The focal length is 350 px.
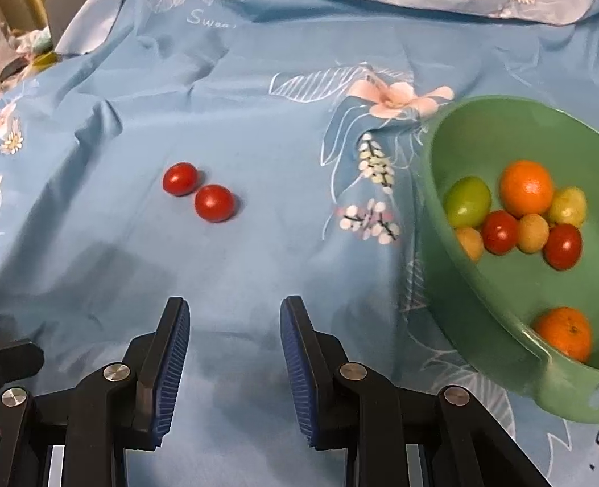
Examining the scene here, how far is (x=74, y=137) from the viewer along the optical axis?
0.931 feet

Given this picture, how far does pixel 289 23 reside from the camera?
47.9 cm

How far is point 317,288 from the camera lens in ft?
0.690

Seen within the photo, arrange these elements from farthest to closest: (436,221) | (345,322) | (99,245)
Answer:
(99,245) > (345,322) > (436,221)

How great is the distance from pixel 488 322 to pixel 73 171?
0.343 meters

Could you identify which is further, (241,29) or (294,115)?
(241,29)

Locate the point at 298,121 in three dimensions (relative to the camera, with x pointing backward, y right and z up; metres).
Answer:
(-0.311, 0.001, 0.112)

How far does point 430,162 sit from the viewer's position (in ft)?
0.540

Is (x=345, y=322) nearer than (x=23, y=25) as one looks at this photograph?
Yes

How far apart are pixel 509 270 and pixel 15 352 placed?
0.282 meters

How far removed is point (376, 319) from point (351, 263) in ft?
0.139

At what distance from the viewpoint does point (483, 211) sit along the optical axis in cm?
21.4

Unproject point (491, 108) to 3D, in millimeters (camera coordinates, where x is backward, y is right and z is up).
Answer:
(-208, 140, 89)

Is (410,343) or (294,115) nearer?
(410,343)

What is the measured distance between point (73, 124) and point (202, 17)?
333 mm

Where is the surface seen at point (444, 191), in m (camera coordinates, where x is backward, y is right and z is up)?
(-0.227, 0.101, 0.034)

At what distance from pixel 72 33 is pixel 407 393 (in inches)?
29.85

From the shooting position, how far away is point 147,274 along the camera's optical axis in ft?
0.742

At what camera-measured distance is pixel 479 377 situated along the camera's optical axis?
170mm

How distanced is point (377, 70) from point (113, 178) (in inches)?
11.73

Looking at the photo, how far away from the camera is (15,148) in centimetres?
33.4

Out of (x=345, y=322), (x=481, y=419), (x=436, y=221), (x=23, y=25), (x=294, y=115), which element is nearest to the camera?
(x=481, y=419)

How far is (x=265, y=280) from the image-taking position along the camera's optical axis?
0.723 ft
